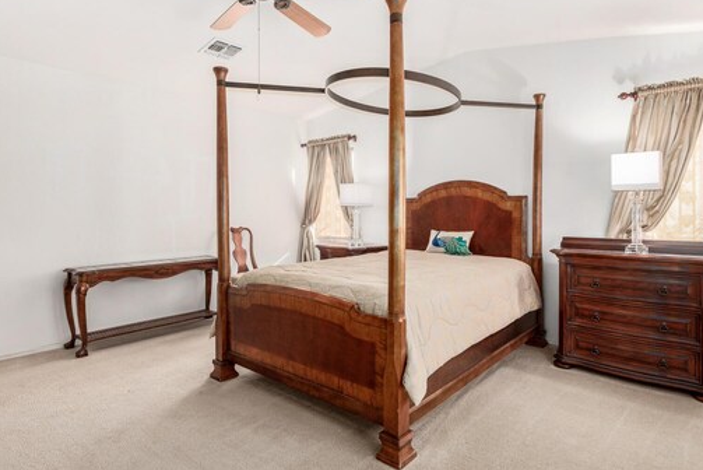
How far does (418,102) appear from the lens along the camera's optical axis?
4987 mm

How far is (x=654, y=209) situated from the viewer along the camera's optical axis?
3216 mm

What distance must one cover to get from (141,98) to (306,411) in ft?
12.1

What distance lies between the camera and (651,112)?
10.6 ft

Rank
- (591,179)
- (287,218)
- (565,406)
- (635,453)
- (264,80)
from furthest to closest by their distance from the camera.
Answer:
(287,218), (264,80), (591,179), (565,406), (635,453)

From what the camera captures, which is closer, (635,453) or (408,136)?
(635,453)

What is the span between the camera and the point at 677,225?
3220 millimetres

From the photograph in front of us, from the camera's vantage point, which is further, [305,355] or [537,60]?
[537,60]

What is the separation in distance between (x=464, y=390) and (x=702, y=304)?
168cm

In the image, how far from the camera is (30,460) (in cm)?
224

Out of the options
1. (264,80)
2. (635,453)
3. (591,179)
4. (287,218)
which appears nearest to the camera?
(635,453)

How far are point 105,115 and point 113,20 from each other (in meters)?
1.20

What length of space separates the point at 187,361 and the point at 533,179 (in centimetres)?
352

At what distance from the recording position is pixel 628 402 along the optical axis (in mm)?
2683

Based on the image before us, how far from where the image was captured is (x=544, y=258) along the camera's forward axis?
3945mm

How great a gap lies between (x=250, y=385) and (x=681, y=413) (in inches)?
112

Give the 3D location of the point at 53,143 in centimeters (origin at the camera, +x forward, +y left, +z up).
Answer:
(394, 274, 86)

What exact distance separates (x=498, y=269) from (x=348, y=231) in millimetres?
2775

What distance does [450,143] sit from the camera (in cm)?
461

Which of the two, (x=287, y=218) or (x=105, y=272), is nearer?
(x=105, y=272)

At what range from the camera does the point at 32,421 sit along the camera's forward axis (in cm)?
266

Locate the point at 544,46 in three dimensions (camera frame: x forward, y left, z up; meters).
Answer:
(3.88, -1.92, 1.87)

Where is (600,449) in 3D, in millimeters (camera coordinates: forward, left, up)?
(2168, -1321, -1130)
